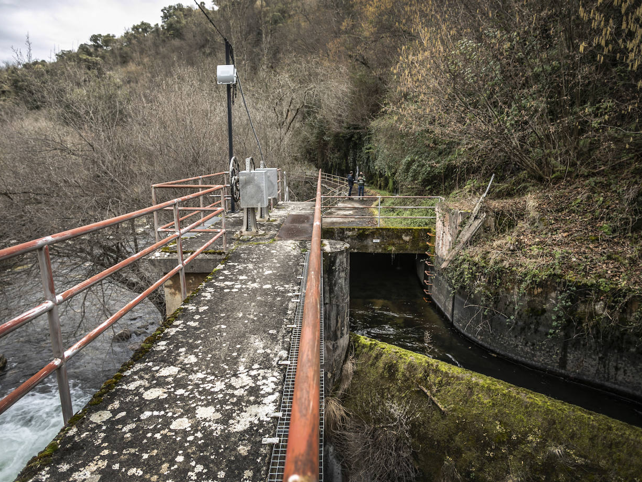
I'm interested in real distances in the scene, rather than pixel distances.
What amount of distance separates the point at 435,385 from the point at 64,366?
447 cm

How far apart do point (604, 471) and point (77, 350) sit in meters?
5.54

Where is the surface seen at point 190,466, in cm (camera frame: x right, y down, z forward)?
(-67, 115, 181)

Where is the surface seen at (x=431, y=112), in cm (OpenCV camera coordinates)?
(349, -404, 1141)

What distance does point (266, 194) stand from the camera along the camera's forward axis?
623 cm

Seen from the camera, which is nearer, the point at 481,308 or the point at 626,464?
the point at 626,464

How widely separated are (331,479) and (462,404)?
6.63ft

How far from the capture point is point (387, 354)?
5696 millimetres

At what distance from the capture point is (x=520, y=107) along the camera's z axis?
977cm

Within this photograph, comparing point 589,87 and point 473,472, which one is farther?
point 589,87

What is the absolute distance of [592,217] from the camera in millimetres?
7957

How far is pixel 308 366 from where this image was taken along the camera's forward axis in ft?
3.47

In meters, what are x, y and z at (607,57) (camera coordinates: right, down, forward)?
(6.71, -4.30, 8.55)

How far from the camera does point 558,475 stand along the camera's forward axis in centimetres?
419

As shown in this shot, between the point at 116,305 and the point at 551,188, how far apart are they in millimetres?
12703

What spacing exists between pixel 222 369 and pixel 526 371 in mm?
6978

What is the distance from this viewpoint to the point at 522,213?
9.00m

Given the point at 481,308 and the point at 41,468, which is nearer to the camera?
the point at 41,468

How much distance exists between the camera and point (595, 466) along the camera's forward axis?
4217 mm

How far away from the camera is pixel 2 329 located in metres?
1.69

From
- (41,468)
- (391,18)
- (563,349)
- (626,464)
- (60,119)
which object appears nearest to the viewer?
(41,468)

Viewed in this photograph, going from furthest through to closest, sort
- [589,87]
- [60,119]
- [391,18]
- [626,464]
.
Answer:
[391,18]
[60,119]
[589,87]
[626,464]

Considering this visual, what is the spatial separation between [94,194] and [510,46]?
1211 cm
